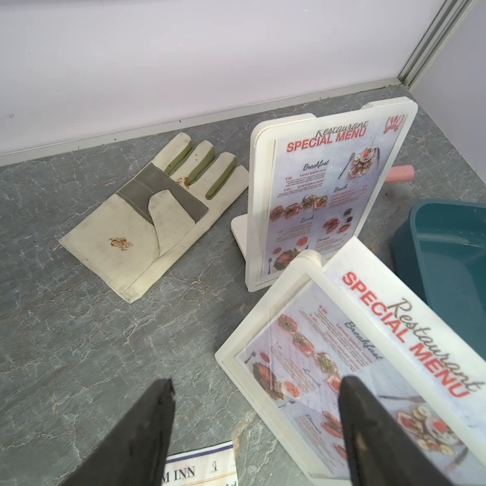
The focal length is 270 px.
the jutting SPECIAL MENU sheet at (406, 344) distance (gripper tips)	9.1cm
